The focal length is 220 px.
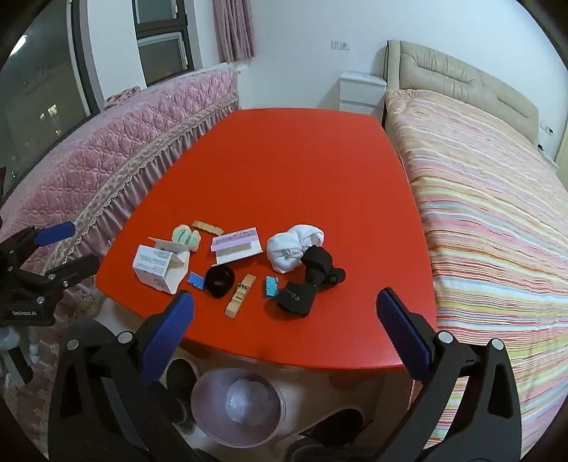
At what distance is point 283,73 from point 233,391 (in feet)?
7.365

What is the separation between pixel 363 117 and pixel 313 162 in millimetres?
364

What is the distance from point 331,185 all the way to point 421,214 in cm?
24.3

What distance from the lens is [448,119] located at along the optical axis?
2.749 feet

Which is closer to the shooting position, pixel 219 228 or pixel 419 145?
pixel 219 228

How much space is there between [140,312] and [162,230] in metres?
0.146

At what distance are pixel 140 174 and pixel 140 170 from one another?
0.012m

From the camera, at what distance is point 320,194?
1.176ft

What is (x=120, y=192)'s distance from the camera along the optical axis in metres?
0.413

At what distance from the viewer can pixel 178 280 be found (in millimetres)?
256

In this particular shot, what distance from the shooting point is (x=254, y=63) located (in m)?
1.637

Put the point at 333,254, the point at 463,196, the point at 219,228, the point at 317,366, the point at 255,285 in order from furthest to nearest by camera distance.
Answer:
the point at 463,196 → the point at 219,228 → the point at 333,254 → the point at 255,285 → the point at 317,366

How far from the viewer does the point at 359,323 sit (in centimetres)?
21.5

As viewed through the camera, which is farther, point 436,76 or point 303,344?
point 436,76

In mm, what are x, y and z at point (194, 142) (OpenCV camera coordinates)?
(-284, -282, 618)

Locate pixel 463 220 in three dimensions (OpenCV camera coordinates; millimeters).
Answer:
(398, -22, 362)

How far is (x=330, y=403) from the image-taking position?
480 millimetres

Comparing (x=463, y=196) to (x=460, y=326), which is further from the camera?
(x=463, y=196)

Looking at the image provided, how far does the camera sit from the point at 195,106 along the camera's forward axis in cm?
56.0

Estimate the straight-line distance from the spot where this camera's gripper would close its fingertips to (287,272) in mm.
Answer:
136

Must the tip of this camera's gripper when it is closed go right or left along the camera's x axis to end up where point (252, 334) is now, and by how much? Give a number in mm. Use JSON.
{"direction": "left", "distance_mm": 34}

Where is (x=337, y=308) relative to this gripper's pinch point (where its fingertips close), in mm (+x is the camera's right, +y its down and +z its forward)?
(59, 51, 101)

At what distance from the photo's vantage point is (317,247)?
0.779 ft

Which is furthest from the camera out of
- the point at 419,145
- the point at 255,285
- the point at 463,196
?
the point at 419,145

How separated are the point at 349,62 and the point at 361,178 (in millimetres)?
1725

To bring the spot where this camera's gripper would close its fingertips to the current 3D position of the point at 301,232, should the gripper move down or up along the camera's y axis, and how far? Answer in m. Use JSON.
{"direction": "up", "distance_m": 0.035}

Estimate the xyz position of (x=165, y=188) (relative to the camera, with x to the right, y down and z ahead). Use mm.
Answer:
(-247, -88, 407)
